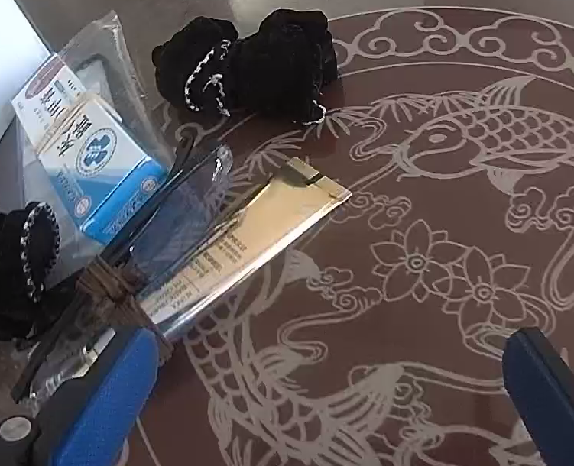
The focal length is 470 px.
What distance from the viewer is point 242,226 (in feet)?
0.611

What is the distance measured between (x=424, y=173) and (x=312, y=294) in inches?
2.69

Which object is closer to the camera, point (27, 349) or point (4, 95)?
point (27, 349)

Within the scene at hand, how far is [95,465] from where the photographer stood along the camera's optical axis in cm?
7.9

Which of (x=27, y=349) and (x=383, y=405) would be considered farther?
(x=27, y=349)

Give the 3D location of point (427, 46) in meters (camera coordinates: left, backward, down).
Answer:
(-0.073, -0.224, -0.097)

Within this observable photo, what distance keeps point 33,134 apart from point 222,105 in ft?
0.339

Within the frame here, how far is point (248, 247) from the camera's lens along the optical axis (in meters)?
0.180

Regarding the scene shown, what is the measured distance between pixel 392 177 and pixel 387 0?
13.2 cm

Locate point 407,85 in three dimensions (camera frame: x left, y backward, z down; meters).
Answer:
(-0.058, -0.214, -0.071)

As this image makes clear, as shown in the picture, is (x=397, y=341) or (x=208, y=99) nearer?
(x=397, y=341)

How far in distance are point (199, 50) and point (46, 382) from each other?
0.534 feet

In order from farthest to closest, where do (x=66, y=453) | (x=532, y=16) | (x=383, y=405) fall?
(x=532, y=16), (x=383, y=405), (x=66, y=453)

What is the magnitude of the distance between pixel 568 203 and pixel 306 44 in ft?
0.425

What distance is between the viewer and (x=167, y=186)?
17.5cm

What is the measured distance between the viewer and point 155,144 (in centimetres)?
21.9

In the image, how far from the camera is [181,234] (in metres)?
0.189

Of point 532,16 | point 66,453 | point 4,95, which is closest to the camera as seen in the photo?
point 66,453

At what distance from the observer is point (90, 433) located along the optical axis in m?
0.080

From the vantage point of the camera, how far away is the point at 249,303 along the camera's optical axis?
179 mm

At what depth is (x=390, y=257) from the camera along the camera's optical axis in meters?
0.174

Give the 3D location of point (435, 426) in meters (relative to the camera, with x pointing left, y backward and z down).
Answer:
(-0.047, -0.140, 0.064)

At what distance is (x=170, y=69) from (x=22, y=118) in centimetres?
9.5
